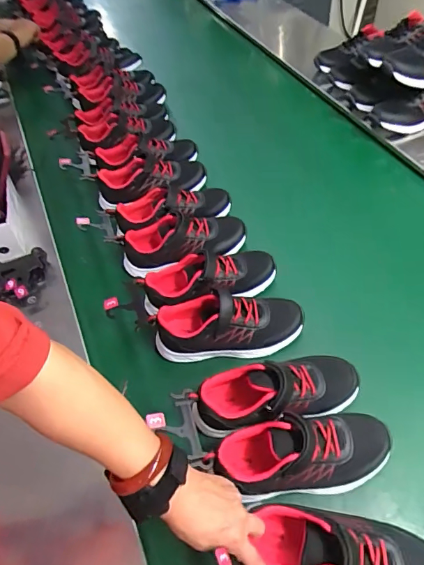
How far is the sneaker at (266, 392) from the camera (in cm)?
58.9
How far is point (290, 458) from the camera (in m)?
0.493
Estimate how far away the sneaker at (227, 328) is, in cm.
66.2
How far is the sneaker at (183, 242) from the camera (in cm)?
77.7
